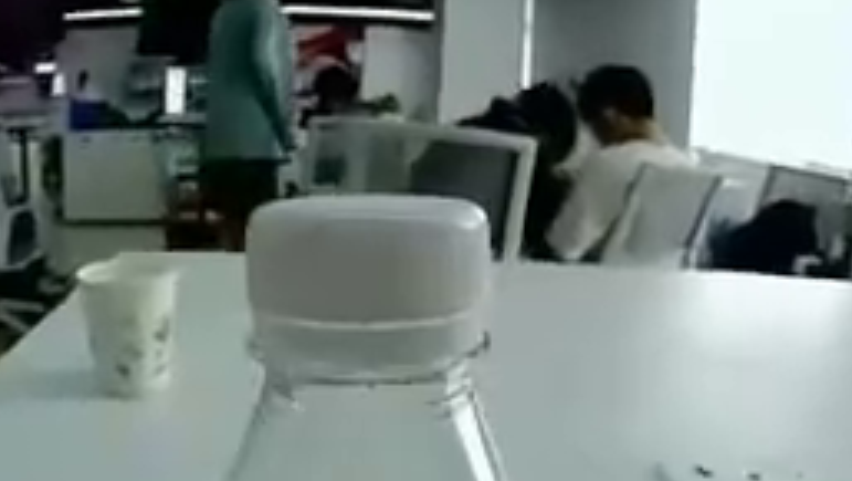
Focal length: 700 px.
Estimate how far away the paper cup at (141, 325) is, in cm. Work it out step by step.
Real size ≈ 5.8 cm
Edge pixels: (87, 325), (174, 325)
Apparent size = 174 - 87 = 87 px
Depth = focal length × real size / apparent size = 700 × 5.8 / 87 = 46.7 cm
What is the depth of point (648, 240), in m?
1.807
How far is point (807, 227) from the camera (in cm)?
215.5
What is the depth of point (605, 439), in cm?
42.1
